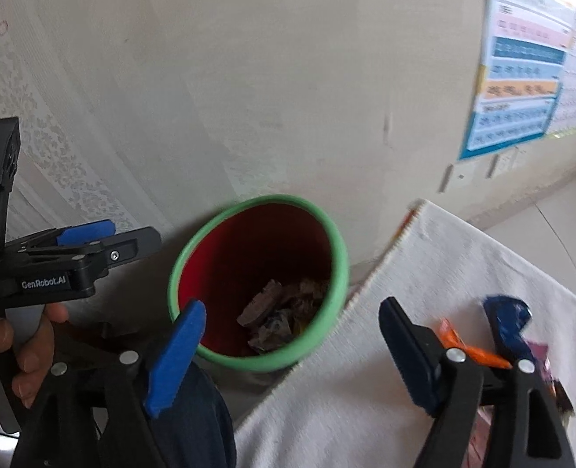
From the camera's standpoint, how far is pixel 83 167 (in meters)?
0.296

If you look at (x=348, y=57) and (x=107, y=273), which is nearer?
(x=107, y=273)

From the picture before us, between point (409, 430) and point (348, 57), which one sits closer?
point (409, 430)

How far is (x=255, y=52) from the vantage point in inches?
9.98

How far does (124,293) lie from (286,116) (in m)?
0.543

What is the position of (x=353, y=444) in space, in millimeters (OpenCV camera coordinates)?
(70, 230, 223)

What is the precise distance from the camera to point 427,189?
53.3 centimetres

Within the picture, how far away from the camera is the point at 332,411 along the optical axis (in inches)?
9.83

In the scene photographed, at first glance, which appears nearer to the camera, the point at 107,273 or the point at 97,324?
the point at 107,273

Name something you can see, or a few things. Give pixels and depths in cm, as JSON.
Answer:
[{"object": "bench", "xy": [383, 416], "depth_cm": 23.5}]

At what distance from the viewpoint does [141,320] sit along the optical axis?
2.240ft

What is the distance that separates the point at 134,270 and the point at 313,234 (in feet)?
1.263

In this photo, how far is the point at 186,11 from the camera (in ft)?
0.633

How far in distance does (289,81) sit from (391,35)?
151 millimetres

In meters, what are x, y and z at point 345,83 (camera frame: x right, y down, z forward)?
(0.075, -0.196, 0.309)

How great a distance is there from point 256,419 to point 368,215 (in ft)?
1.451

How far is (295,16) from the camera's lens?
0.738 ft

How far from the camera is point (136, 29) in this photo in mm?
189
